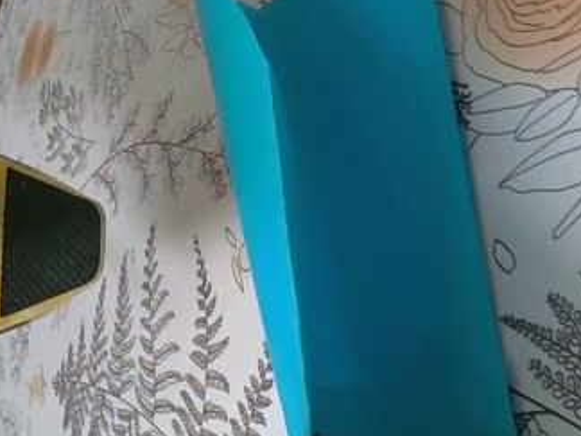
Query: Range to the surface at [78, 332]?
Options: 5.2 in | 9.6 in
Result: 9.6 in
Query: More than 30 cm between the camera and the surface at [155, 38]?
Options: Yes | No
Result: No
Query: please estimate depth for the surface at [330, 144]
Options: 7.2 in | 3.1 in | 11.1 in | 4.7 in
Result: 4.7 in
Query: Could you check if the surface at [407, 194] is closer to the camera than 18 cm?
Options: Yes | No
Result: Yes
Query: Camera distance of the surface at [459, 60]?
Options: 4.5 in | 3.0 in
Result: 4.5 in
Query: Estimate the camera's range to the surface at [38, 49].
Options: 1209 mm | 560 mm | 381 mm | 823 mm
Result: 381 mm
